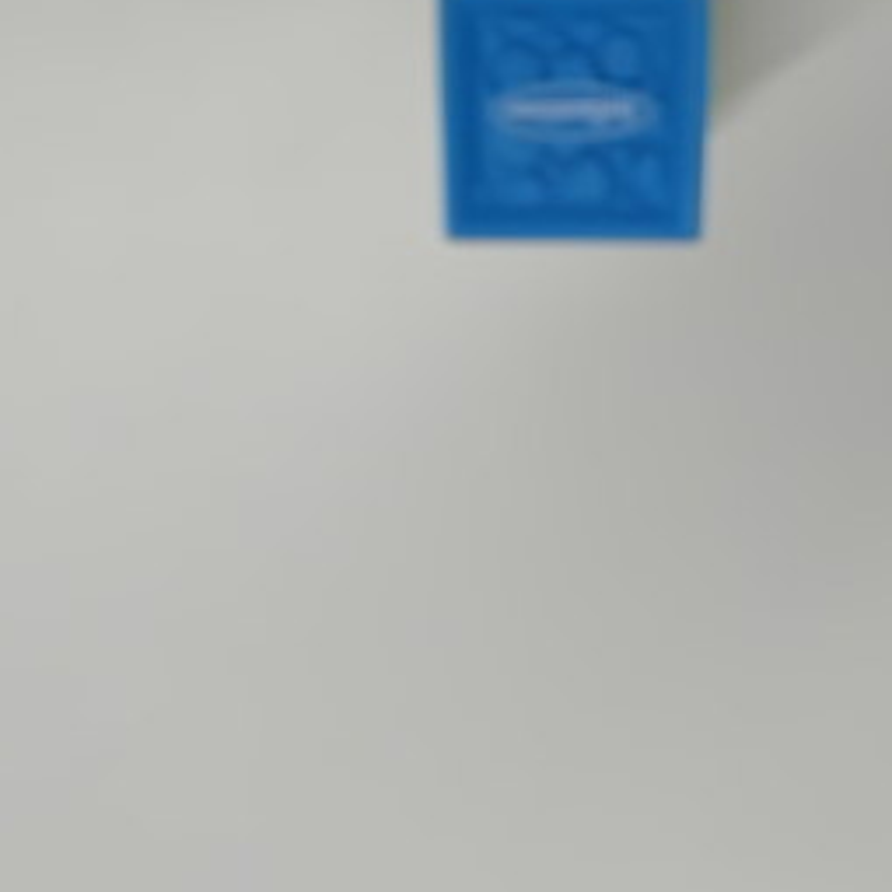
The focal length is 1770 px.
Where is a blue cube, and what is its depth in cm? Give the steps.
Position in the image: (575, 61)
Endpoints: (446, 96), (704, 96)
Apparent size = 704 - 446 = 258 px
Real size ≈ 5.3 cm
Distance = focal length · real size / apparent size = 1770 · 5.3 / 258 = 36.4 cm
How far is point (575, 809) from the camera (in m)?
0.53
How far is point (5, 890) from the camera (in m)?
0.54
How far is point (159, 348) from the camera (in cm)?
48.5
